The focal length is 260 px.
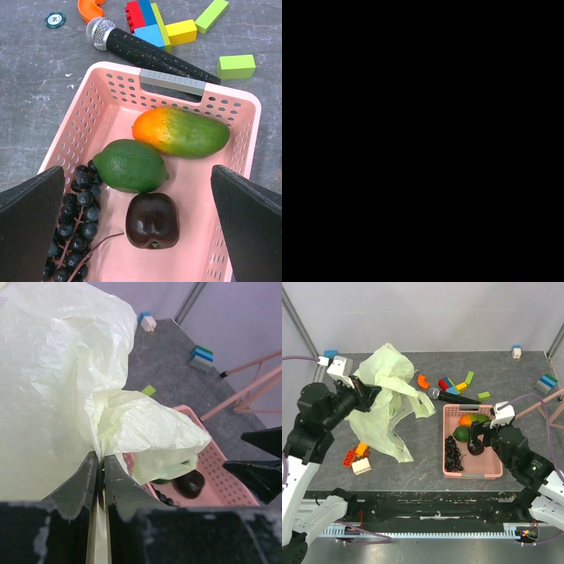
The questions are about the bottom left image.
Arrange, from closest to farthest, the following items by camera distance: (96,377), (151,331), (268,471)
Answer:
1. (96,377)
2. (268,471)
3. (151,331)

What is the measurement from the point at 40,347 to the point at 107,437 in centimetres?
7.0

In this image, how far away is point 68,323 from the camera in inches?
6.00

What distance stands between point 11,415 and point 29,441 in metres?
0.020

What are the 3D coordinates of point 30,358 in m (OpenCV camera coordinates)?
(-0.068, -0.040, 0.148)

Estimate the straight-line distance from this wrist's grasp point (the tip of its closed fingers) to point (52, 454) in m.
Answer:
0.034

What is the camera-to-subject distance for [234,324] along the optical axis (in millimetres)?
876

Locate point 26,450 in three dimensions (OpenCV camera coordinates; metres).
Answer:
(-0.075, 0.018, 0.157)

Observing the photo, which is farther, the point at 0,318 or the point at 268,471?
the point at 268,471

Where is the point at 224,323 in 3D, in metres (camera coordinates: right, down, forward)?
(0.274, -0.334, 0.899)

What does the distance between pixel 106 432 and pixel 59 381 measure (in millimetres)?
44

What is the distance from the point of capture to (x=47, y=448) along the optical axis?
0.156m

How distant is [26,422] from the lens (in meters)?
0.153

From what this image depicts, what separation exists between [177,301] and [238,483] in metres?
0.675

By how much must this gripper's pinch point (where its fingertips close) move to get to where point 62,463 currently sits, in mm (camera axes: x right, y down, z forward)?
(-27, 7, 10)

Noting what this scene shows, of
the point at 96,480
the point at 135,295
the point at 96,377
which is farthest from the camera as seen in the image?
the point at 135,295

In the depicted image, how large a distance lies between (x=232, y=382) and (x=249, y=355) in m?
0.097

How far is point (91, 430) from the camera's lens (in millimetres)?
135

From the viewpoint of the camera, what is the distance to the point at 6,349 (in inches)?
5.87

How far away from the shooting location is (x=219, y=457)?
23.33 inches

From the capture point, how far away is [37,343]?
0.148 m

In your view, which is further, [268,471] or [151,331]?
[151,331]

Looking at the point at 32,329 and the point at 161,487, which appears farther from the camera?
the point at 161,487

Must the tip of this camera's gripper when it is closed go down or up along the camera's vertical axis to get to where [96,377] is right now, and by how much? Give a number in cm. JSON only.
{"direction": "up", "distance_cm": 4.6}

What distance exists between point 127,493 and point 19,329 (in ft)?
0.414

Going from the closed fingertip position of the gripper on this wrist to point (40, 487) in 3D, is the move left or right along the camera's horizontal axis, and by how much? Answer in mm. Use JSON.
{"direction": "left", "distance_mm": 43}

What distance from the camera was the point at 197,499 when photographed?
0.598 metres
